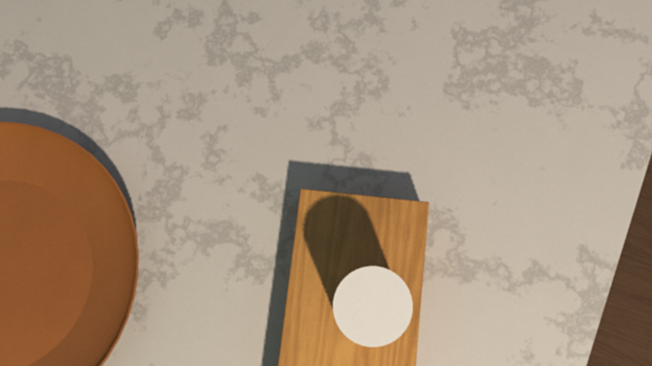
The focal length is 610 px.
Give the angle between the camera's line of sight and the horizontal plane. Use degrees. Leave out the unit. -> 76
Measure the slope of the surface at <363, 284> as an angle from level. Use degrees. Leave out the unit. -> 0
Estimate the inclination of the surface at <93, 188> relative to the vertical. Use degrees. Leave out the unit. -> 67
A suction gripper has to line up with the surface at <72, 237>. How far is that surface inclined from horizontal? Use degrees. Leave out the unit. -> 0
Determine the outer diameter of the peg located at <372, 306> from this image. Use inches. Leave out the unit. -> 1.6
